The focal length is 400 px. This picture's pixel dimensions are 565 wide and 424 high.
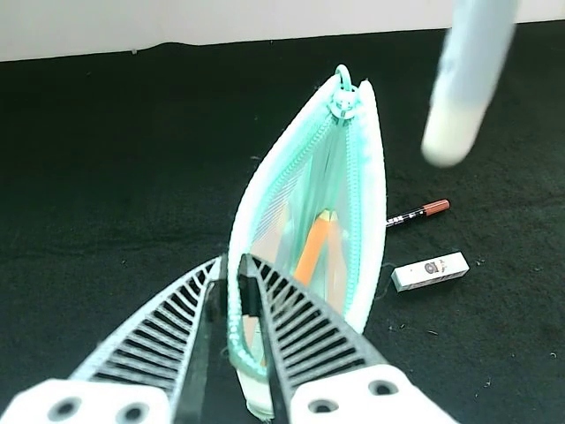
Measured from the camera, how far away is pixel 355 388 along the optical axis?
77mm

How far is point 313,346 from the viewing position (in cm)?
9.3

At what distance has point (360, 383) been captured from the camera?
78 mm

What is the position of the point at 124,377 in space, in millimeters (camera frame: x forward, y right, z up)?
(84, -33, -35)

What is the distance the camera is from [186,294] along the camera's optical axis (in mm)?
117

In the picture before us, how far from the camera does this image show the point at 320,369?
0.284ft

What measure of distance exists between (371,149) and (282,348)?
9.0 centimetres

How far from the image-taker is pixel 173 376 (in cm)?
8.6

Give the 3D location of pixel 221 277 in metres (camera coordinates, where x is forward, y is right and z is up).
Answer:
(0.128, -0.019, -0.021)

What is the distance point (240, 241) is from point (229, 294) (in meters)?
0.02

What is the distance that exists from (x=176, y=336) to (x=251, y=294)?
0.03 m

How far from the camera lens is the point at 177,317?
10.5 cm

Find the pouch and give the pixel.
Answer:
(357,203)

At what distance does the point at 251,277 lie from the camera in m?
0.12

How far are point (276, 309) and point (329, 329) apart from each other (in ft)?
0.06

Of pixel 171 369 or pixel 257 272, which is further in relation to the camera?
pixel 257 272
